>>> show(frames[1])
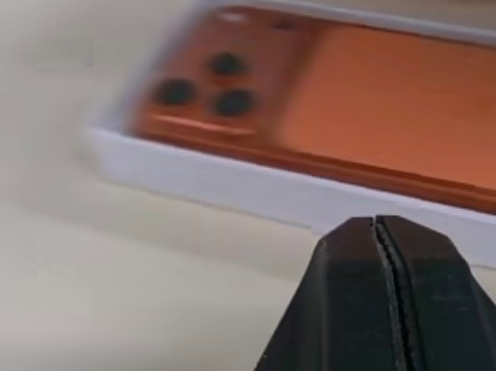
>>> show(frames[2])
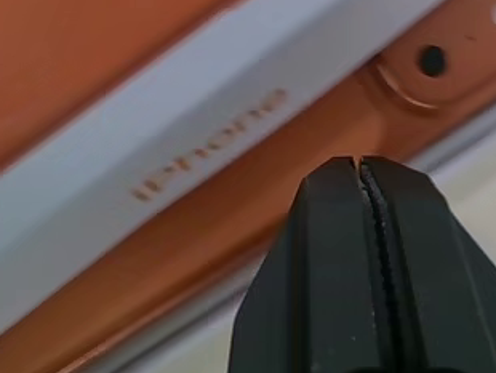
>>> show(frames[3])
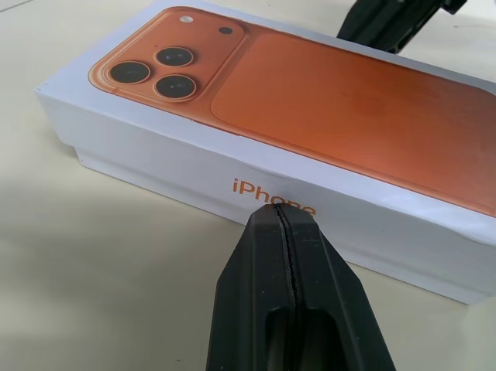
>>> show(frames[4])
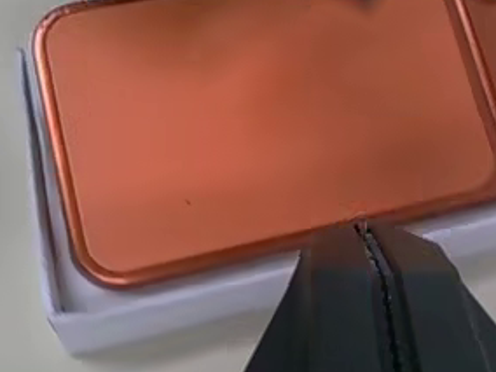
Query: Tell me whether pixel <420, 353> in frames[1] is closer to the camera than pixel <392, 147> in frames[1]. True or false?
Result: true
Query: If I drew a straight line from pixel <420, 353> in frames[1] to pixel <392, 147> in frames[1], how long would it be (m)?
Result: Close to 0.127 meters.
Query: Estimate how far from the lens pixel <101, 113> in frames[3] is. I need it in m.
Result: Pixel <101, 113> in frames[3] sits about 0.098 meters away.
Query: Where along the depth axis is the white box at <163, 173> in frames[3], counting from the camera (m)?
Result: Somewhere near 0.111 meters.
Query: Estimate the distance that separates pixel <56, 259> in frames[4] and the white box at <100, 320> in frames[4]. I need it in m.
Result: They're about 0.019 meters apart.
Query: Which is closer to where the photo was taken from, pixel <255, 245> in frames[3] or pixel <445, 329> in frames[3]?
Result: Pixel <255, 245> in frames[3] sits closer.
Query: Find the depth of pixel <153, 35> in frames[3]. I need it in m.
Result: About 0.128 meters from the camera.
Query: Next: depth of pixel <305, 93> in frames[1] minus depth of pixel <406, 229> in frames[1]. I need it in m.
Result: About 0.120 meters further away.
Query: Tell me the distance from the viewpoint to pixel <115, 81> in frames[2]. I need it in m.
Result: It's roughly 0.093 meters from the lens.
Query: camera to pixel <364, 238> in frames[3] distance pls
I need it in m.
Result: Its depth is about 0.099 meters.
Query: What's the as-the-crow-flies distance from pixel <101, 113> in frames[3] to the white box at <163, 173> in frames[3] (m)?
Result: Somewhere around 0.028 meters.
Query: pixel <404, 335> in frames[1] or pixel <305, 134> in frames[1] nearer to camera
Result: That would be pixel <404, 335> in frames[1].
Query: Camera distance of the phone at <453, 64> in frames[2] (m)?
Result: 0.119 meters from the camera.
